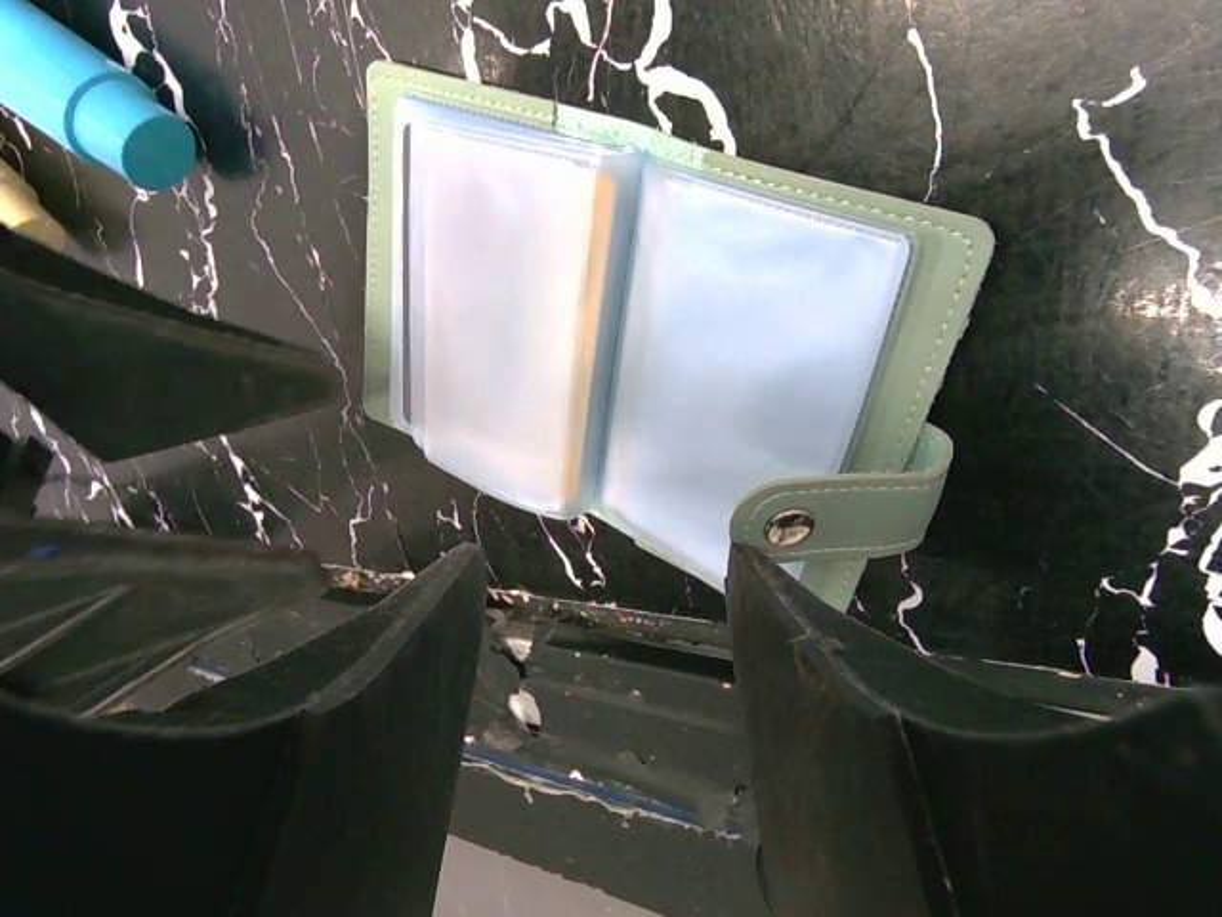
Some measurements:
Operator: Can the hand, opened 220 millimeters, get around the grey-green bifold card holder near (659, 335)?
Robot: yes
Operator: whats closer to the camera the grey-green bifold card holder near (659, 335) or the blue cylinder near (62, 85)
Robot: grey-green bifold card holder
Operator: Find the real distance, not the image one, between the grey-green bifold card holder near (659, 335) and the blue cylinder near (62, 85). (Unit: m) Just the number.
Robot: 0.196
